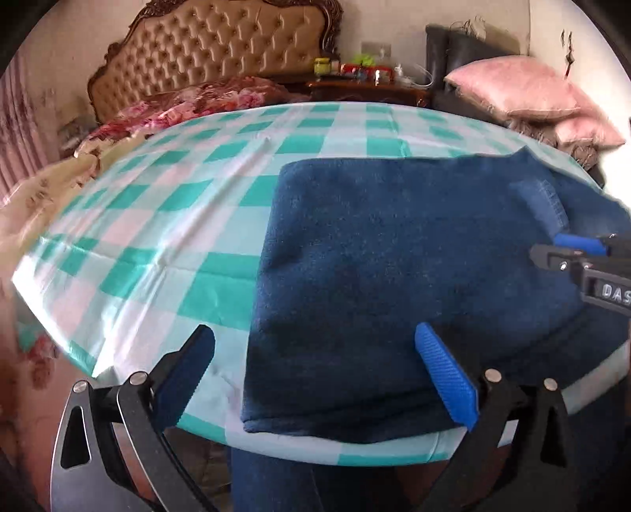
In this image, the depth of the green-and-white checked cloth @ 157,236 is roughly 19.3 cm.
Between the spot at pixel 474,162 and the spot at pixel 396,92, the more distant from the lens is the spot at pixel 396,92.
The estimated depth of the spot at pixel 386,379 from the camera is 9.7 cm.
